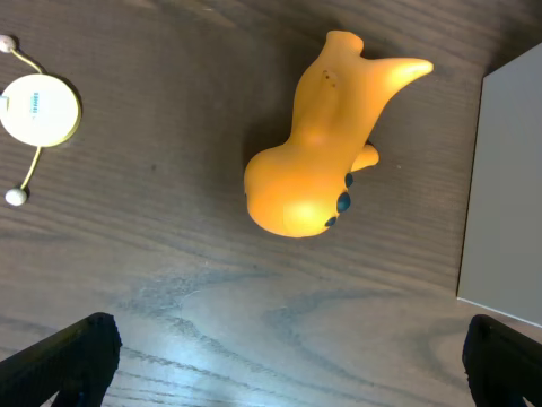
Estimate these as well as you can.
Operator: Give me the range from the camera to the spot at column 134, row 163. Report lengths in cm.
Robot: roughly 27.3 centimeters
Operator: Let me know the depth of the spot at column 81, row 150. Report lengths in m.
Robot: roughly 0.270 meters
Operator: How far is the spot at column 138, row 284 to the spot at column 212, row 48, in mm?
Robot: roughly 185 millimeters
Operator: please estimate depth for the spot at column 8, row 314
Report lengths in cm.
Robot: roughly 26.0 centimeters
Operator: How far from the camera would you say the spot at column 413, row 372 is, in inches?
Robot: roughly 11.1 inches
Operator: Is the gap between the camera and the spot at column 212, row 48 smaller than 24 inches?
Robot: yep
